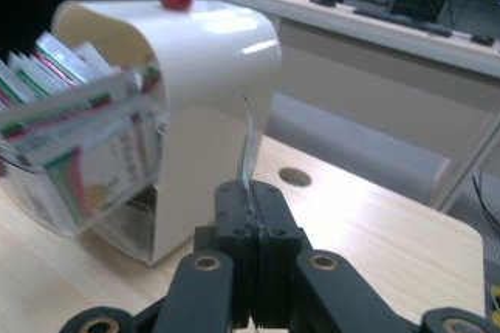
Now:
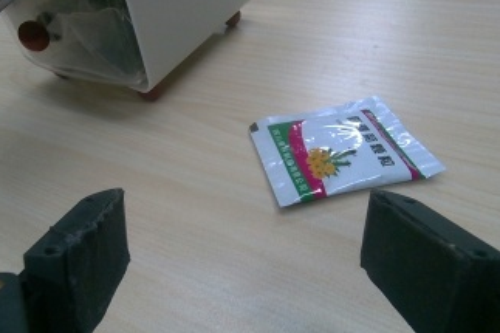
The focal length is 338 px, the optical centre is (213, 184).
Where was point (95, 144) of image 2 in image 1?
[99, 293]
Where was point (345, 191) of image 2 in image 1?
out of view
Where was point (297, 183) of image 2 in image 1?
out of view
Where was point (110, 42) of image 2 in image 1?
[135, 230]
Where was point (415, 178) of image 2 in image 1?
out of view
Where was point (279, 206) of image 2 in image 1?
out of view
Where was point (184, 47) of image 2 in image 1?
[185, 233]
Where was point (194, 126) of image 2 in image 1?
hidden
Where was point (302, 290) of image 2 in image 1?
out of view
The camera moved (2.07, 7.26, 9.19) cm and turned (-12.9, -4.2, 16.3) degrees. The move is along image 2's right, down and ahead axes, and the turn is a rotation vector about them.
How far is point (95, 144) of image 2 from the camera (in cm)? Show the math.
Same point in image 1: (99, 293)
Lens distortion: small
With the camera's turn undone = (99, 293) rotated by (12.9, 4.2, -16.3) degrees = (153, 235)
Parallax in y = 235 - 144 = 91 px
Pixels from centre = 235 - 184 = 51 px
Depth = (focal length * move down - pixels from centre * move ahead) / parallax = (338 * 7.26 - 51 * 9.19) / 91 = (2453.88 - 468.69) / 91 = 1985.19 / 91 = 21.8 cm
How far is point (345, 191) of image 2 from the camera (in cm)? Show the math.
Same point in image 1: out of view, so can't triangulate
Estimated depth ~ 16.4 cm
